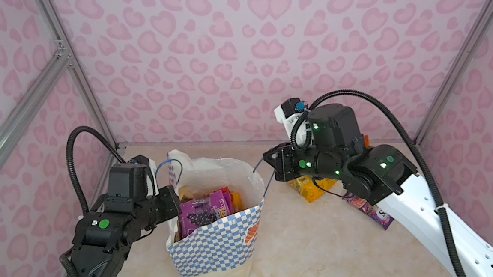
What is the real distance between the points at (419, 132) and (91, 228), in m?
1.18
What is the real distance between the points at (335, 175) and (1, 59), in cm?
78.0
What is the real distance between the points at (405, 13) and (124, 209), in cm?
90.5
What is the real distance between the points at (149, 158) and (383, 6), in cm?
75.6
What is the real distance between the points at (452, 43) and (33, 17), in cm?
118.1
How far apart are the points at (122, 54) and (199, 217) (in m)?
0.57
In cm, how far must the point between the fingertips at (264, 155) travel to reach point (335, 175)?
19.2
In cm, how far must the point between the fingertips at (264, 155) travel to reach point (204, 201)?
23.3
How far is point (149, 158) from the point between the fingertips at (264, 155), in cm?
24.7
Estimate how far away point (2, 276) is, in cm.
73.2
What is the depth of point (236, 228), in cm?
71.4
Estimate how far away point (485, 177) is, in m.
0.95
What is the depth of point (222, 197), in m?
0.80
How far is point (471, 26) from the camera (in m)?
0.93
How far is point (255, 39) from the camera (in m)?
0.96
